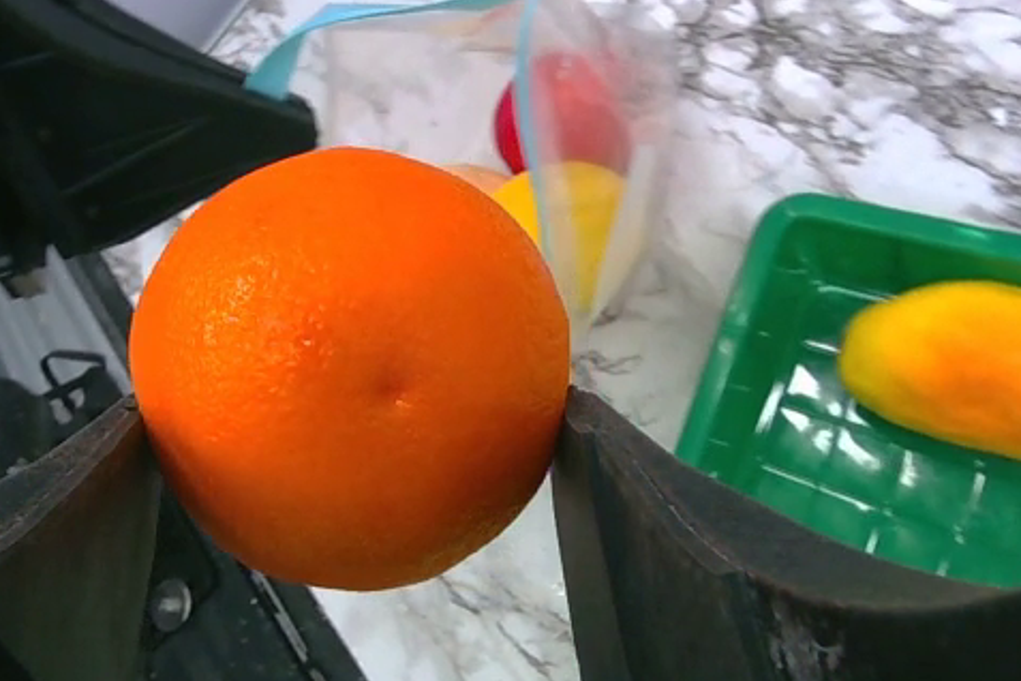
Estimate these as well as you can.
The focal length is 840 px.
Q: If this photo were printed as a transparency, would the yellow fruit at 972,365 appear on the right or left when viewed face-down?
A: Left.
Q: Drawing a vertical line through the orange at 349,343, how many of the yellow fruit at 972,365 and the orange at 349,343 lie strictly to its right in the picture: none or one?
A: One.
Q: Does `assert z(the yellow fruit at 972,365) >= z(the orange at 349,343)` pass, with z the distance along the camera's optical axis?
A: Yes.
Q: With +z pointing forward from the camera, does the yellow fruit at 972,365 have the lesser z coordinate compared with the orange at 349,343?
A: No.
